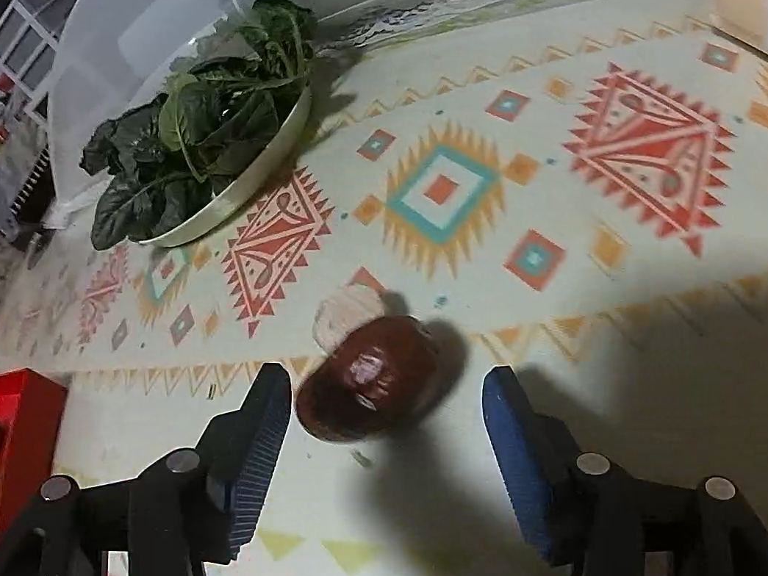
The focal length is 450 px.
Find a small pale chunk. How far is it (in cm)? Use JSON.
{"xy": [344, 313], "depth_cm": 15.5}
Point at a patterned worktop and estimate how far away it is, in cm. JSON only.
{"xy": [648, 264], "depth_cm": 13.1}
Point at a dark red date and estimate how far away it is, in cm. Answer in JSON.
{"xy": [368, 387], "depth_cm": 12.6}
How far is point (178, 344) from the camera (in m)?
0.222
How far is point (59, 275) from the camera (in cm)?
38.7
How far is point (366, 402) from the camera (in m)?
0.126
